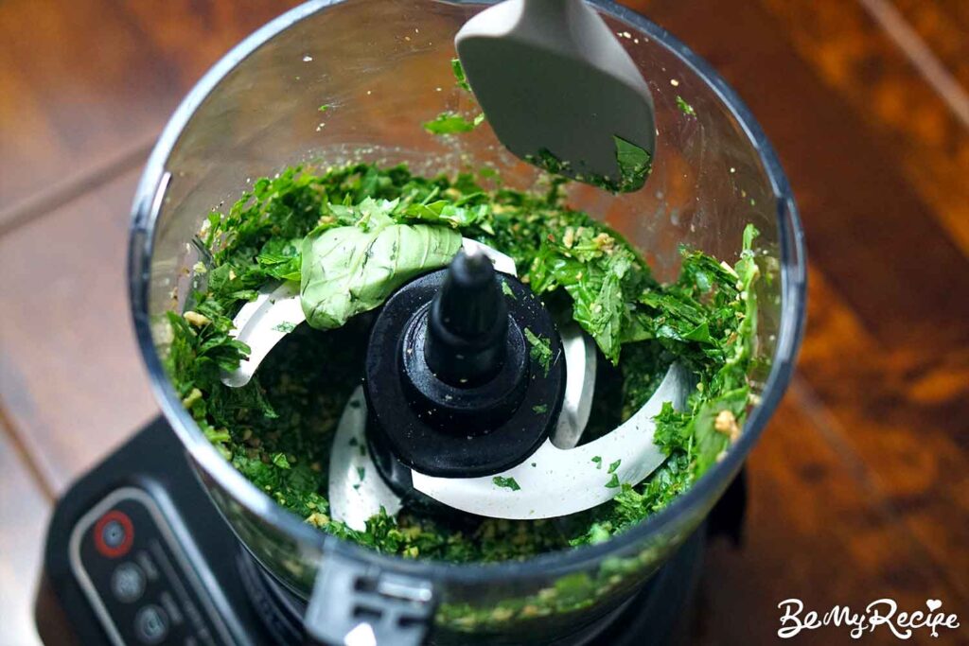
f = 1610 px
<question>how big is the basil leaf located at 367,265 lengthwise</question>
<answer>About 0.045 m</answer>
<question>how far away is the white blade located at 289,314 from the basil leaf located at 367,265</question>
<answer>About 0.027 m</answer>
